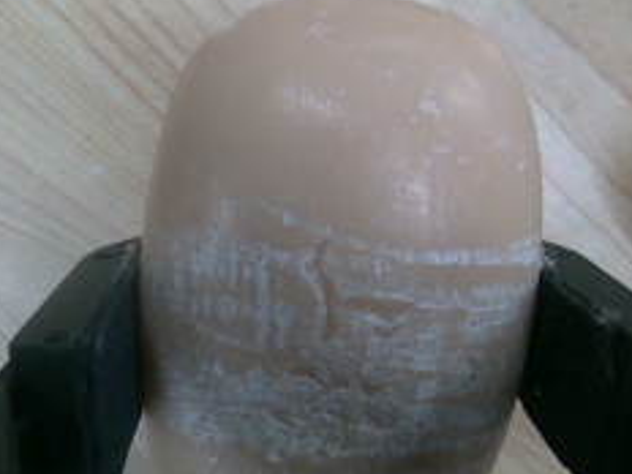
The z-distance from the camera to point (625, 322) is 7 cm.
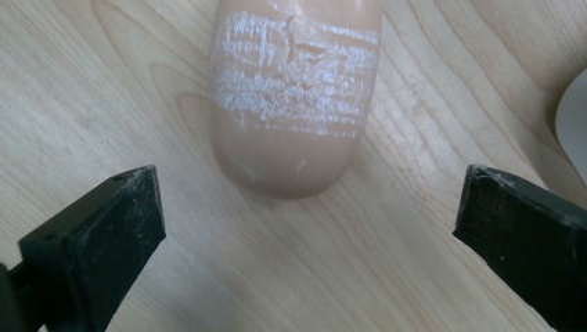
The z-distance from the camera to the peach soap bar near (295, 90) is 9 cm.
